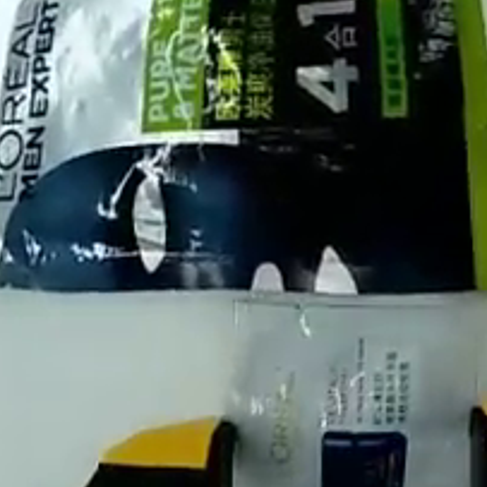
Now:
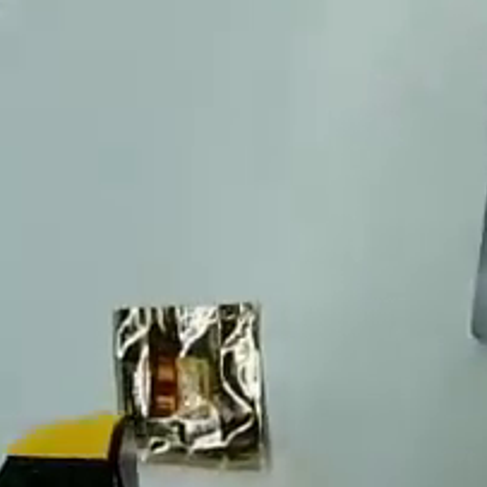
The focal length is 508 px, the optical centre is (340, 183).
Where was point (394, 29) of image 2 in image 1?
out of view
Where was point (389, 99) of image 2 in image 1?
out of view
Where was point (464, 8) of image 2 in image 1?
out of view
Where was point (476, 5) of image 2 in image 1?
out of view
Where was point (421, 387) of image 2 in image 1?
out of view
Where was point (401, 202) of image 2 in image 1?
out of view
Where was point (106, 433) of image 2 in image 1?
on the gripper
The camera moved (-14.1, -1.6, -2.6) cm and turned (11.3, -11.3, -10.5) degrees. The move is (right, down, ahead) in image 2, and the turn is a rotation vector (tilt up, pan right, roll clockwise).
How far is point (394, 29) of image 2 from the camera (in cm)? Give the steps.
Same point in image 1: out of view, so can't triangulate
Estimated depth ≈ 21.8 cm
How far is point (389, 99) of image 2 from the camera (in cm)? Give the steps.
Same point in image 1: out of view, so can't triangulate
Estimated depth ≈ 20.5 cm
